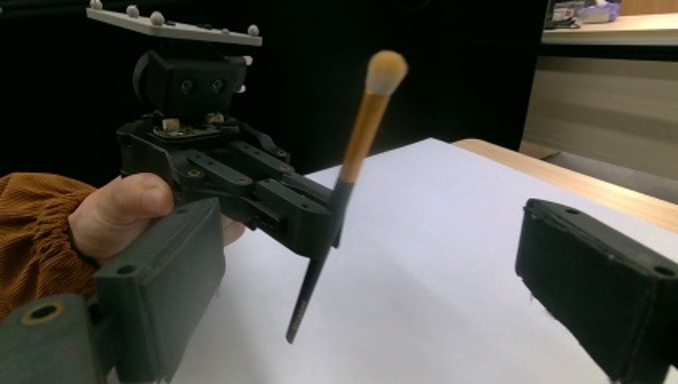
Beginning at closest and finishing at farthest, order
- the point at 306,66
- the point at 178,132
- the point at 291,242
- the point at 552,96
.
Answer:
the point at 291,242
the point at 178,132
the point at 306,66
the point at 552,96

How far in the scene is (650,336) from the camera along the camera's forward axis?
0.205 ft

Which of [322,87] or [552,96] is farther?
[552,96]

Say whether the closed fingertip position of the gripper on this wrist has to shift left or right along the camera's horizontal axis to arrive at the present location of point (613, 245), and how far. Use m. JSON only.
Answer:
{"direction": "right", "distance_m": 0.047}

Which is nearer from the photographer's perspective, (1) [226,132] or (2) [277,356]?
(1) [226,132]

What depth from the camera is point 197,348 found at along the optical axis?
0.292 m

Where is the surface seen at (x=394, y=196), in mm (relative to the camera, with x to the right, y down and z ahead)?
(79, 6, 485)

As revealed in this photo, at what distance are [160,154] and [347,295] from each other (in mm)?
219

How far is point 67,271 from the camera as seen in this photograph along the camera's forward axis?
22.1 cm

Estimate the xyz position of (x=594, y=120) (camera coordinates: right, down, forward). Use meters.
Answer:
(1.033, -0.287, 1.385)

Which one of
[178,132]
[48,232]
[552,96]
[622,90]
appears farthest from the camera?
[552,96]

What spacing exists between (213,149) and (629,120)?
5.246 feet

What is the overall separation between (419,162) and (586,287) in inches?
20.24

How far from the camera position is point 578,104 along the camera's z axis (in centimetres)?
142.4

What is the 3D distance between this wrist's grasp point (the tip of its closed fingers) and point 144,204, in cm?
11.3

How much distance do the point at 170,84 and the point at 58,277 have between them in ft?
0.493

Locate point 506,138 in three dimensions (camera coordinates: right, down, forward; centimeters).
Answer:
(65.6, -20.9, 134.6)

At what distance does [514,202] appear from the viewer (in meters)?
0.435

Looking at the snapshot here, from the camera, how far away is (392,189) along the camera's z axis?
1.646 feet

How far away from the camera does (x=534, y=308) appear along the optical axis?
11.33 inches

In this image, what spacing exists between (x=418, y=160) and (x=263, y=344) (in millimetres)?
397

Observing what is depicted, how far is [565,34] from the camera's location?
1.372 meters

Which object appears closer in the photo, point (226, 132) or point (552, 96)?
point (226, 132)

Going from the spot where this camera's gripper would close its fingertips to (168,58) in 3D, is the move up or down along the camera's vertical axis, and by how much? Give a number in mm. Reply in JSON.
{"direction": "up", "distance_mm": 76}

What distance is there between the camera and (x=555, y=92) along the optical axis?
148.8 cm

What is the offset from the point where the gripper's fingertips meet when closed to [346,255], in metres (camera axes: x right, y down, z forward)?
(0.000, 0.061, 0.269)

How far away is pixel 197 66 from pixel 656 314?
0.652 ft
